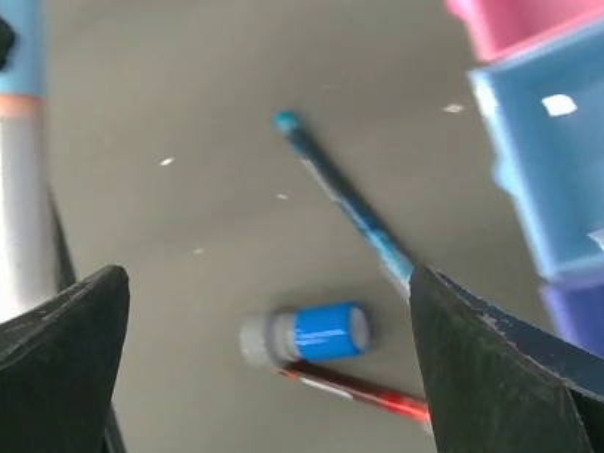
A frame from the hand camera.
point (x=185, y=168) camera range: 364 mm
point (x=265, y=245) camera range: 339 mm
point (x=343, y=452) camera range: 329 mm
